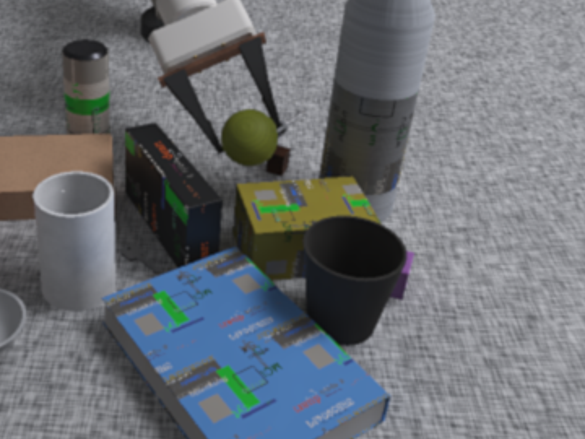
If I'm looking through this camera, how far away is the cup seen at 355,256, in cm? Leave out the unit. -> 72.4
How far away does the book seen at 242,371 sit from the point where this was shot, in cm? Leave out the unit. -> 61.9
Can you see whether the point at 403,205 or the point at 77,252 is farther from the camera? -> point at 403,205
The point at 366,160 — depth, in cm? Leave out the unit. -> 80.0
